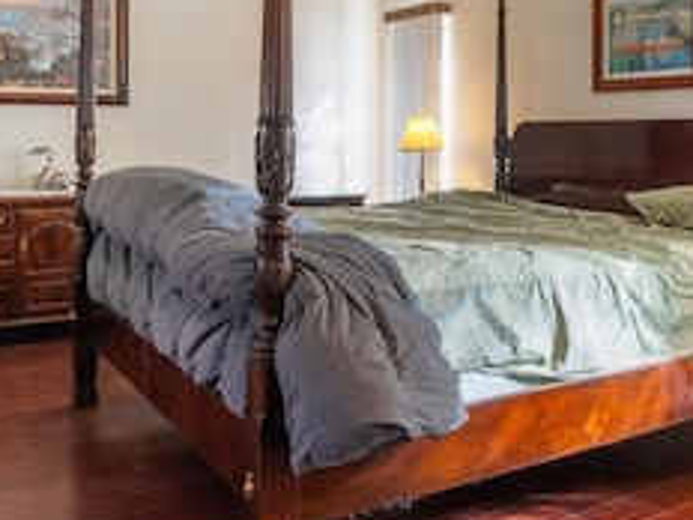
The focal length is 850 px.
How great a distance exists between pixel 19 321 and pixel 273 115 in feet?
11.2

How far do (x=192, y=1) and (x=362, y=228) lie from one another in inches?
113

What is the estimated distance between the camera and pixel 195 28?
5532mm

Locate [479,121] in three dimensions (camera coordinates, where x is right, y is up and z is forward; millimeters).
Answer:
(836, 876, 5132)

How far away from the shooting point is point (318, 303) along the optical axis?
6.17 ft

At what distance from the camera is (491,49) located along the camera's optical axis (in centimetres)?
500

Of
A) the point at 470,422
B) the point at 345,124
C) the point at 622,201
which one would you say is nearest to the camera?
the point at 470,422

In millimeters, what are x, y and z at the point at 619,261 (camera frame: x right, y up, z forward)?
(871, 5, 2649)

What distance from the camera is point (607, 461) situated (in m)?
3.10

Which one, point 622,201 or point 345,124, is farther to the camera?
point 345,124

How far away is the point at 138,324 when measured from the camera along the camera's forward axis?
290 cm

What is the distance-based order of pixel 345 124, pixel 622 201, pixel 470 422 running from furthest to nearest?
pixel 345 124 → pixel 622 201 → pixel 470 422

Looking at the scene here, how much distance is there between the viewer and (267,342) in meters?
1.92

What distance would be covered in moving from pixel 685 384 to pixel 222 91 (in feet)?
12.6

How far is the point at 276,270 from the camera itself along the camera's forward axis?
188 centimetres

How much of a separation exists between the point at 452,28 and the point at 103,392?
3.04 metres

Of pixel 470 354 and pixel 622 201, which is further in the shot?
pixel 622 201

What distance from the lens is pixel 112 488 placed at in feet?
9.50

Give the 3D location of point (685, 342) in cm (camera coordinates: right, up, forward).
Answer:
(112, -26, 276)

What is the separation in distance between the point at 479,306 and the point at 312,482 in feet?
2.17

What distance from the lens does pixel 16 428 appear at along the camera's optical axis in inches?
137

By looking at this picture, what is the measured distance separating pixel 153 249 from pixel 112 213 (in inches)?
24.6
